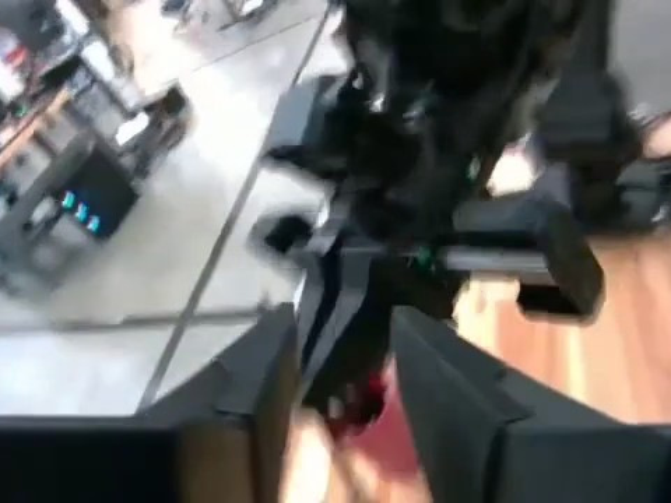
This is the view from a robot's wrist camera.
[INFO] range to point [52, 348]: 249.4 cm.
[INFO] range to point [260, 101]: 347.9 cm.
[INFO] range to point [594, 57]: 42.1 cm.
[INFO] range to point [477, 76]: 21.7 cm.
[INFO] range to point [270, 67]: 384.0 cm.
